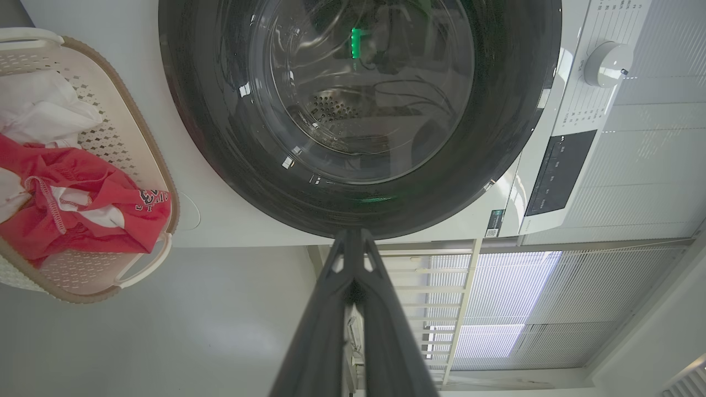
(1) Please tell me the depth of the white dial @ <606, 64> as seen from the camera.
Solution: 38.3 centimeters
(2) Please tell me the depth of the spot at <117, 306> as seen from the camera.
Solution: 52.1 centimeters
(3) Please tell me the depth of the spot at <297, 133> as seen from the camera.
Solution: 48.6 centimeters
